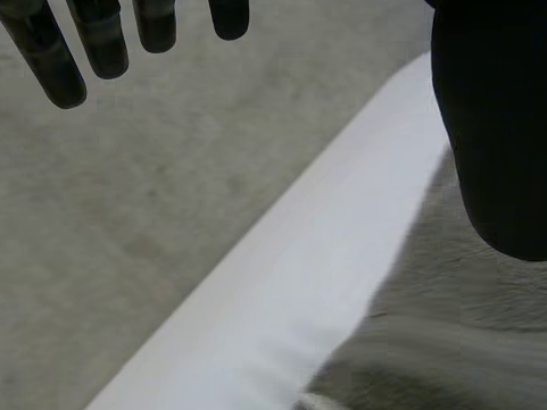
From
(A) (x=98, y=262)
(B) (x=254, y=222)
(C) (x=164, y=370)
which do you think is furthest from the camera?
(B) (x=254, y=222)

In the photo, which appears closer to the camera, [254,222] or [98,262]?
[98,262]

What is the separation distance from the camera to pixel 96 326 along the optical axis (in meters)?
0.608

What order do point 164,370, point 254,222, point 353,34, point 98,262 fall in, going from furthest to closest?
point 353,34 → point 254,222 → point 98,262 → point 164,370

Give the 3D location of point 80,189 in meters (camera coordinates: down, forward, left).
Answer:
(-0.023, 0.616, 0.274)

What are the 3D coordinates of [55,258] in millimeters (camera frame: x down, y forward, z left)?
(74, 592, 300)

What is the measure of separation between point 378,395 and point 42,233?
50.2 centimetres

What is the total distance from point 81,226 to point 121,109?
183 mm

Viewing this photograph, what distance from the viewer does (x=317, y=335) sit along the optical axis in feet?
1.144

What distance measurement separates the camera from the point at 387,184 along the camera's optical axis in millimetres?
489

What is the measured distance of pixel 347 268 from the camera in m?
0.399

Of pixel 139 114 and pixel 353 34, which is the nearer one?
pixel 139 114

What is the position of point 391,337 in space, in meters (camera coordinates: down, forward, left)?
(0.086, 0.291, -0.076)

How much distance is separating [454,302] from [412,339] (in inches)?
1.34

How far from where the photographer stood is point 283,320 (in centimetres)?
40.4

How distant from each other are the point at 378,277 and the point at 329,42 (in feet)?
2.010

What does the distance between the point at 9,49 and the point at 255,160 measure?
395 mm

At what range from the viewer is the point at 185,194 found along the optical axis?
689 millimetres

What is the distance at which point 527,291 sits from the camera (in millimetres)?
251

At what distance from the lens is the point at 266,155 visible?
2.502ft

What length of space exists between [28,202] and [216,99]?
1.073 feet

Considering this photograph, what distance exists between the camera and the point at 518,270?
267 millimetres

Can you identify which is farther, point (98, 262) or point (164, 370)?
point (98, 262)
